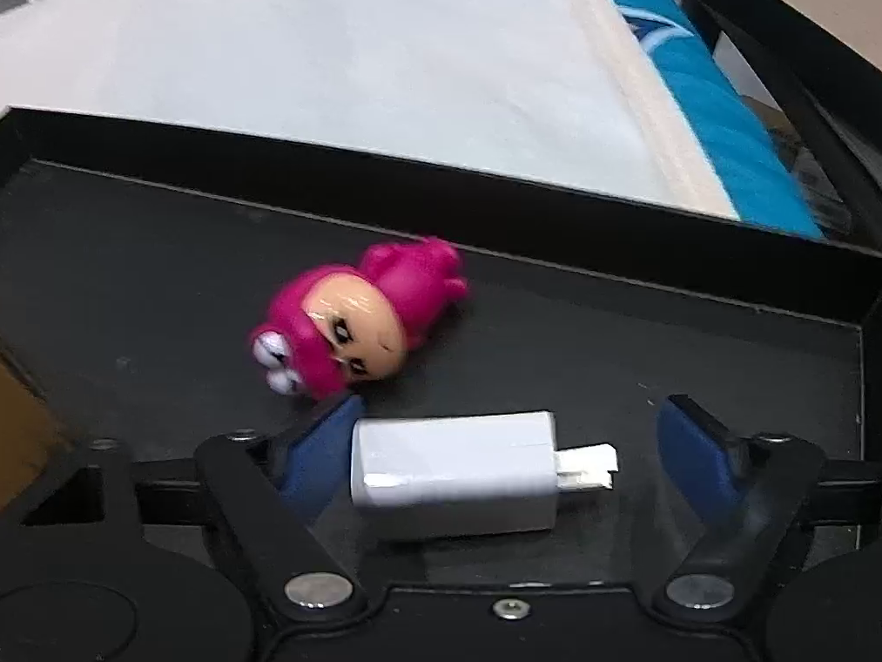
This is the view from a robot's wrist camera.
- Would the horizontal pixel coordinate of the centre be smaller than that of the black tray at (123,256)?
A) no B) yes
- A) no
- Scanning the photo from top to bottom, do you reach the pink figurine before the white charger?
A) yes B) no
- A) yes
